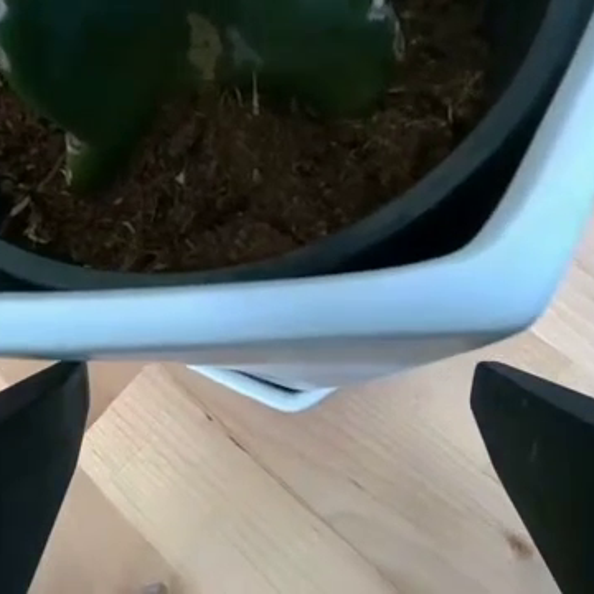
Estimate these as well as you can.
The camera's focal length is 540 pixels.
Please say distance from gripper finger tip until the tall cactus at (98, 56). About 6.9 centimetres.
